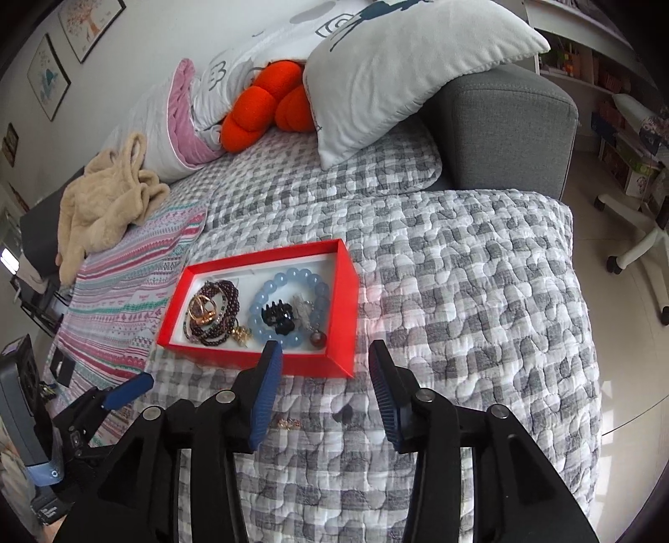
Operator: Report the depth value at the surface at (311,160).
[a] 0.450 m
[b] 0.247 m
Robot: [a]
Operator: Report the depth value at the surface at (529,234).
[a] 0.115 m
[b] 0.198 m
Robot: [b]
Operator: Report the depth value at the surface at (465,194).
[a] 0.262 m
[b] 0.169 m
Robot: [a]
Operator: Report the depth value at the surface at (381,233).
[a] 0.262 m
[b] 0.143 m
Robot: [a]
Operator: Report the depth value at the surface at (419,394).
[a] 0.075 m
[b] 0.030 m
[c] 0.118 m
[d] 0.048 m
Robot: [a]
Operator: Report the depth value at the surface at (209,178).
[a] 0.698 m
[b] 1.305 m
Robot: [a]
